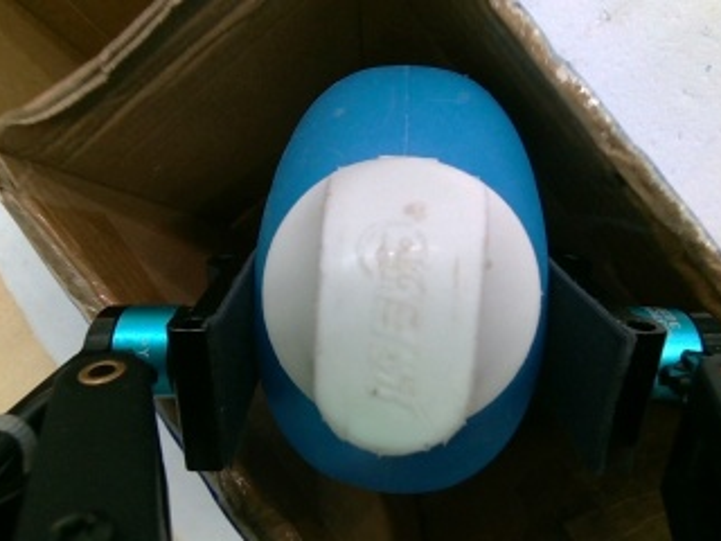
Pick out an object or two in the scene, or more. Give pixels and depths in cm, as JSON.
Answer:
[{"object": "bottle", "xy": [399, 145], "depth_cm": 8.0}, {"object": "white cap", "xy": [397, 312], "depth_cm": 6.8}]

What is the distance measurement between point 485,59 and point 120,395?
8.3cm

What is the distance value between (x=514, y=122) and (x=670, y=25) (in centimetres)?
19.9

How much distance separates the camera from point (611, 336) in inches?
2.97

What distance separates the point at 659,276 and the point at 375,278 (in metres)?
0.059

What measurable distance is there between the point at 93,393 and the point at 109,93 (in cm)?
7.1

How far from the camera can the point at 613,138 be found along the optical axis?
0.285 ft

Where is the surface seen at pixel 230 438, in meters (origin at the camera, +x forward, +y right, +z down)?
(0.083, -0.022, 0.029)

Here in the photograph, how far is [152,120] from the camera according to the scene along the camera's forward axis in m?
0.124

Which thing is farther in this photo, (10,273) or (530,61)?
(10,273)

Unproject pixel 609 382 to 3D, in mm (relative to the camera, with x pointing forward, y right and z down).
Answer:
(76, 38, 17)

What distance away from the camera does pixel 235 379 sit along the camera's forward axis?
3.35 inches

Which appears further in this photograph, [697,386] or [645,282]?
[645,282]

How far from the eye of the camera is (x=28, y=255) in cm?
27.4

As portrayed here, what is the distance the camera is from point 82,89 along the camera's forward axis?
0.323 ft

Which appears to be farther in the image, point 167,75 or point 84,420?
point 167,75

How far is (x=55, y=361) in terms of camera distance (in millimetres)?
276

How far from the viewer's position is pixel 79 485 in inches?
2.01
